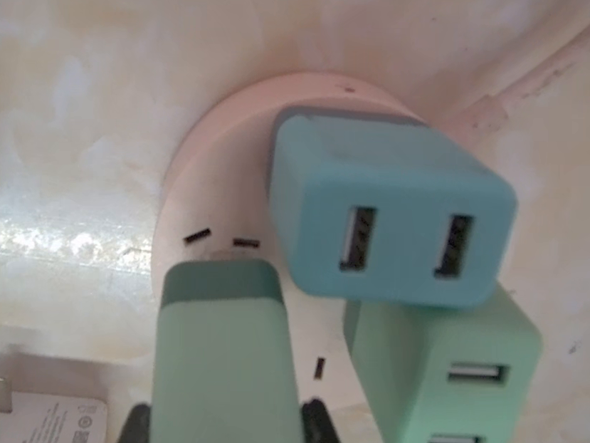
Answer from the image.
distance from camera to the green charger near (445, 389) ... 10.9 centimeters
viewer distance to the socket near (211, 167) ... 12.8 centimeters
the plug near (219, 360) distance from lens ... 9.0 centimeters
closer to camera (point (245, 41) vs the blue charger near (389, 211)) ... The blue charger near (389, 211)
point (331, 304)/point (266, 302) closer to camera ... Point (266, 302)
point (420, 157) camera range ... 9.5 centimeters
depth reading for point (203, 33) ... 14.0 centimeters
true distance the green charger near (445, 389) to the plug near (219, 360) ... 4.9 centimeters
